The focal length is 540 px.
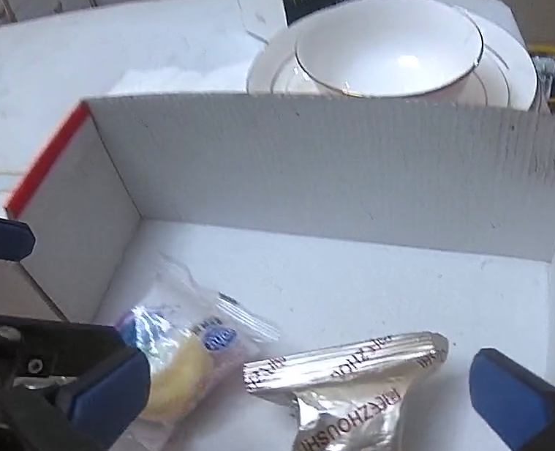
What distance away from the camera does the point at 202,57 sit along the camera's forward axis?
51.2cm

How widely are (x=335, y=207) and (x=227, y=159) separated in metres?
0.07

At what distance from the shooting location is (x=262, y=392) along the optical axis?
0.24 metres

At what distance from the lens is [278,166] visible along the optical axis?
0.30 m

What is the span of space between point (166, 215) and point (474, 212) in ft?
0.66

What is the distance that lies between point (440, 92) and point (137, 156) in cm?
18.4

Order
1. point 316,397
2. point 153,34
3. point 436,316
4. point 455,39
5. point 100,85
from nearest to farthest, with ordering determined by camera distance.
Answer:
point 316,397 → point 436,316 → point 455,39 → point 100,85 → point 153,34

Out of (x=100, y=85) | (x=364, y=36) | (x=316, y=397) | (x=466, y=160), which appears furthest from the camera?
(x=100, y=85)

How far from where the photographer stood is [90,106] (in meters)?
0.30

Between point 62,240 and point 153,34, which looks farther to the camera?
point 153,34

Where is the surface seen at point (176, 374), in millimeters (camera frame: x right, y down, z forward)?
(-49, 71, 252)

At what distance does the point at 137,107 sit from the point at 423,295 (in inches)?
7.57

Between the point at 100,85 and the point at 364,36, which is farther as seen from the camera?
the point at 100,85

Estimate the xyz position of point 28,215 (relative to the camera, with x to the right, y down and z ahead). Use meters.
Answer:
(-0.132, -0.005, 0.267)

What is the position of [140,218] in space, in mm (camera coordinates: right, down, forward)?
(-97, -5, 375)

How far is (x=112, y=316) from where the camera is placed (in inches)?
12.92

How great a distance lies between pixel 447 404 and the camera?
0.831 ft

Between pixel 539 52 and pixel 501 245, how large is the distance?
1.07 m

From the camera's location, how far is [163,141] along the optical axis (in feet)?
1.02

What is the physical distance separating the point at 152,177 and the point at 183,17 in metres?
0.31

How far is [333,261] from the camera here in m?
0.32

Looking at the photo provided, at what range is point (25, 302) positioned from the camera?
26.9cm

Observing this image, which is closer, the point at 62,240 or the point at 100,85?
the point at 62,240
